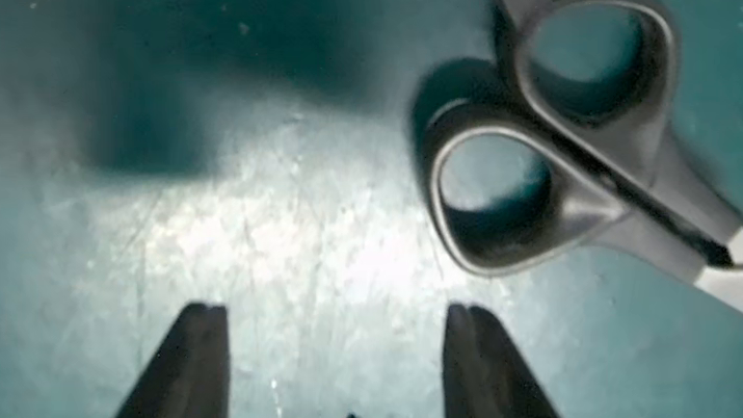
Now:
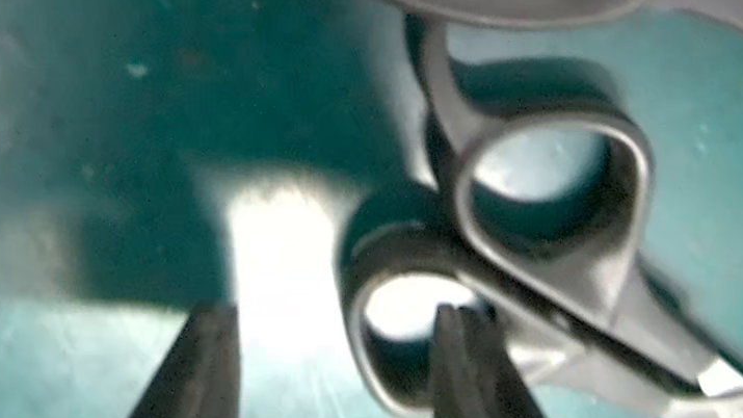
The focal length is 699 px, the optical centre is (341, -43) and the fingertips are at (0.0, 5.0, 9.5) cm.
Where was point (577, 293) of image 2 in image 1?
[621, 157]
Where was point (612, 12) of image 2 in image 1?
out of view
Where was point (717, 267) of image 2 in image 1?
out of view
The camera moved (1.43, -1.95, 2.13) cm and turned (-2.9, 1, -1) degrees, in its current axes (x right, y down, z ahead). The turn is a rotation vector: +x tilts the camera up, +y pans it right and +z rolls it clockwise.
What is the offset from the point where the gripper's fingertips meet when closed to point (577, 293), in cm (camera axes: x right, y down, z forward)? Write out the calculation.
In image 1: (621, 157)
Lens distortion: small
Without the rotation = (621, 157) rotated by (2.9, -1, 1) degrees = (600, 123)
Disparity in y = 123 - 293 = -170 px
Pixels from centre = 123 - (-43) = 166 px
Depth = (focal length * move down - pixels from centre * move ahead) / disparity = (699 * (-1.95) - 166 * 2.13) / (-170) = (-1363.05 - 353.58) / (-170) = -1716.63 / (-170) = 10.1 cm
Right of the camera ~ 3.4 cm
Down from the camera ~ 4.6 cm
From the fingertips = (right, down, depth) - fingertips = (3.4, 4.6, 10.1) - (0.0, 5.0, 9.5) = (3.4, -0.4, 0.6) cm
Would the fingertips close on that exact spot? maybe
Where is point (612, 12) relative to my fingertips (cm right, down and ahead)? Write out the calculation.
In image 1: out of view, so can't triangulate
Depth by eye ~ 8.6 cm
Right of the camera = (x - centre x) * depth / focal length = (612 - 341) * 8.6 / 699 = 3.3 cm
Down from the camera = (y - centre y) * depth / focal length = (12 - (-43)) * 8.6 / 699 = 0.7 cm
From the fingertips = (right, down, depth) - fingertips = (3.3, 0.7, 8.6) - (0.0, 5.0, 9.5) = (3.3, -4.3, -0.9) cm
Would the fingertips close on that exact spot? no
